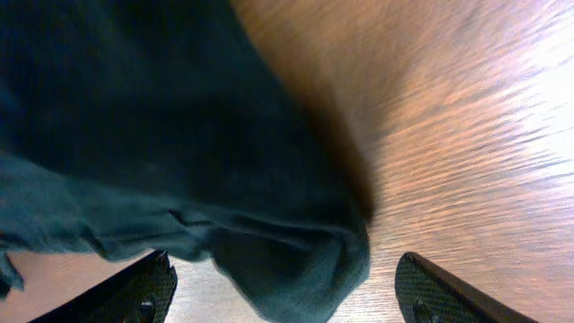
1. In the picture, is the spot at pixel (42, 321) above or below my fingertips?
Below.
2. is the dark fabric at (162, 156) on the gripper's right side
nope
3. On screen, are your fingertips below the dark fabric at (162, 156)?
Yep.
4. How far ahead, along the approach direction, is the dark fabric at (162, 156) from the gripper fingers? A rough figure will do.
Roughly 3 cm.
